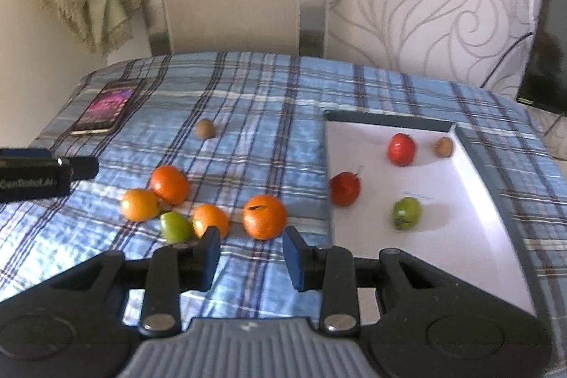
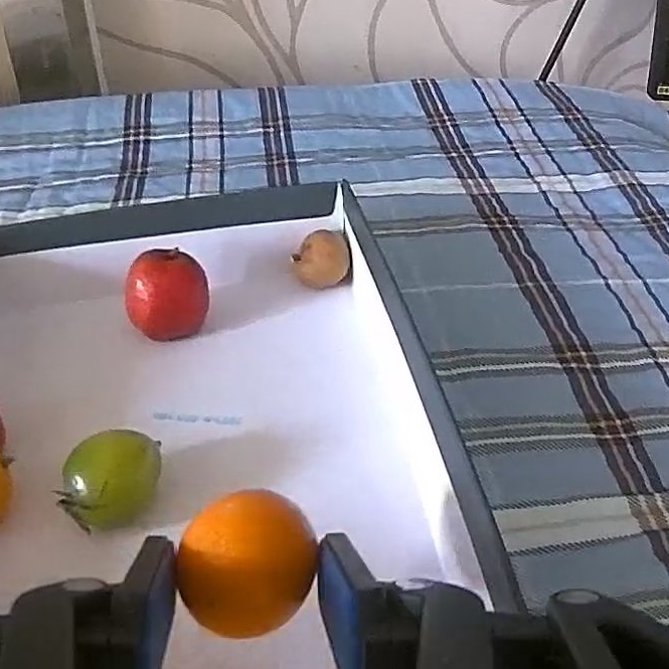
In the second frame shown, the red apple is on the left.
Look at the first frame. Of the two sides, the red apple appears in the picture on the right.
